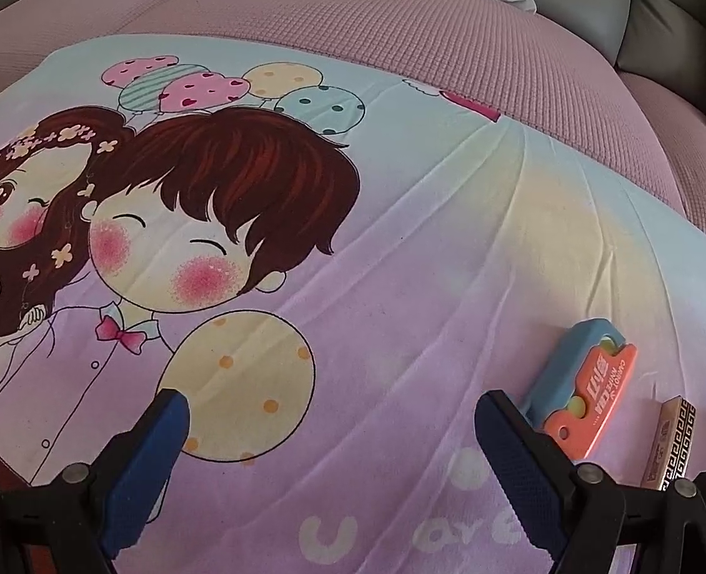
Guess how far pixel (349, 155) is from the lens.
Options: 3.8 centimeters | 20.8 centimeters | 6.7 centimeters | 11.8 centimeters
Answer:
20.8 centimeters
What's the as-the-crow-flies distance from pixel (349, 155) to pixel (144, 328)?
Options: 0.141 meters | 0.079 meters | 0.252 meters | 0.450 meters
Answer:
0.141 meters
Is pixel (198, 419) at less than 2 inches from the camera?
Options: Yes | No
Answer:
No
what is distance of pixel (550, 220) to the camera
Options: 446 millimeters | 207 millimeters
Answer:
207 millimeters
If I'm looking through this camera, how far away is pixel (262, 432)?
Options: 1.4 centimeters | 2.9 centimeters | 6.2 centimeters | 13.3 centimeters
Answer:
13.3 centimeters
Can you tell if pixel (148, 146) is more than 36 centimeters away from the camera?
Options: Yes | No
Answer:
No
